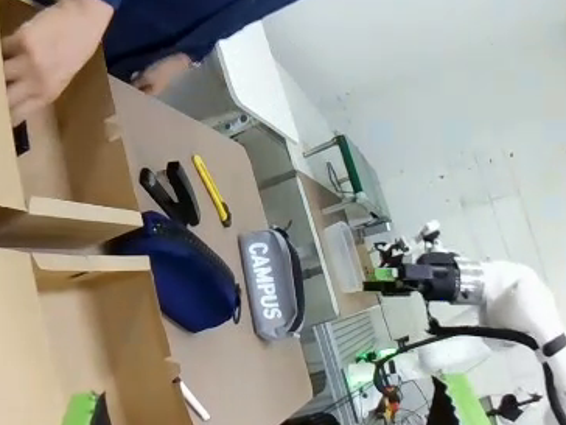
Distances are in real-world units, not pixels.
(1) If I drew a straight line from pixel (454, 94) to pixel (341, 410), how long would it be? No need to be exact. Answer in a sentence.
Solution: It's about 2.4 meters.
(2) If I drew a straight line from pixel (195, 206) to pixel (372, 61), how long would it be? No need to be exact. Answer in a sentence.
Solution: It's about 2.8 meters.
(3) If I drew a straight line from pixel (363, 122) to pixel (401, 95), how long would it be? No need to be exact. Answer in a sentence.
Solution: It's about 0.3 meters.
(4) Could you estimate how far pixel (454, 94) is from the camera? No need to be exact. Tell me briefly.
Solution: 3.5 meters or so.
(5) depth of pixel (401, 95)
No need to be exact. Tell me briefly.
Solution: Approximately 3.6 meters.
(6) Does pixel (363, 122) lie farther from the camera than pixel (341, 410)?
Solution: yep
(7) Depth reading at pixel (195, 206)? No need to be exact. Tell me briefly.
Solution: 0.9 meters from the camera.
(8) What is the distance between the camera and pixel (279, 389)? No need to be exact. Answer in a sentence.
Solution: The depth is 1.0 meters.
